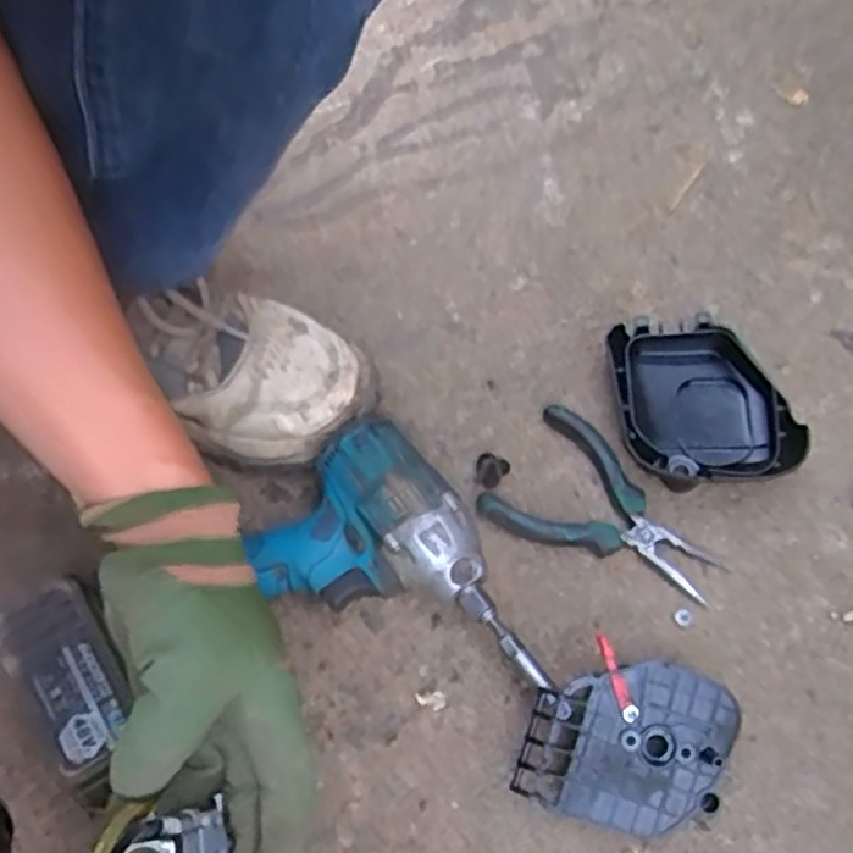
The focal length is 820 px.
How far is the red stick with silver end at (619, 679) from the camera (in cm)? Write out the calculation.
Edges: (598, 634), (634, 722)
Physical size parallel to the image plane ~ 5.1 cm
Size in the image = sqrt((634 - 598)**2 + (722 - 634)**2) = 95 px
Distance from the camera = focal length * physical size / size in the image = 820 * 5.1 / 95 = 44.0 cm
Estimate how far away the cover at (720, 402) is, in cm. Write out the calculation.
Edges: (621, 425), (808, 426)
Physical size parallel to the image plane ~ 12.2 cm
Size in the image = sqrt((808 - 621)**2 + (426 - 425)**2) = 187 px
Distance from the camera = focal length * physical size / size in the image = 820 * 12.2 / 187 = 53.5 cm
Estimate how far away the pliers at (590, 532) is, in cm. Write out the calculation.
Edges: (489, 453), (723, 569)
Physical size parallel to the image plane ~ 16.2 cm
Size in the image = sqrt((723 - 489)**2 + (569 - 453)**2) = 261 px
Distance from the camera = focal length * physical size / size in the image = 820 * 16.2 / 261 = 50.9 cm
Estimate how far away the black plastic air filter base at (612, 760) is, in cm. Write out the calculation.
Edges: (531, 713), (723, 773)
Physical size parallel to the image plane ~ 11.0 cm
Size in the image = sqrt((723 - 531)**2 + (773 - 713)**2) = 201 px
Distance from the camera = focal length * physical size / size in the image = 820 * 11.0 / 201 = 44.9 cm
